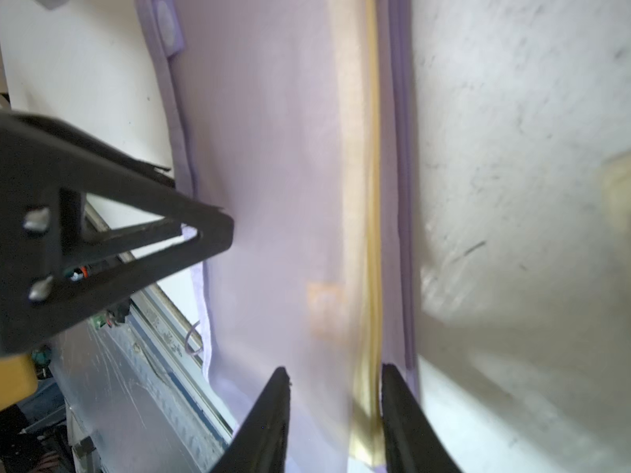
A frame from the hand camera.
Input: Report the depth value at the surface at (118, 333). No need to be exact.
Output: roughly 32 cm
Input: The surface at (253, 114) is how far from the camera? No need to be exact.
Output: roughly 11 cm
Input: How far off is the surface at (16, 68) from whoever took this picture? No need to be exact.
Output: roughly 35 cm
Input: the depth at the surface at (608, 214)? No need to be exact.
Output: roughly 7 cm
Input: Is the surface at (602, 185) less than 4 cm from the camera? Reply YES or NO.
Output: NO
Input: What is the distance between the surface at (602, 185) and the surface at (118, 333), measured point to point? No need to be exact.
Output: roughly 41 cm
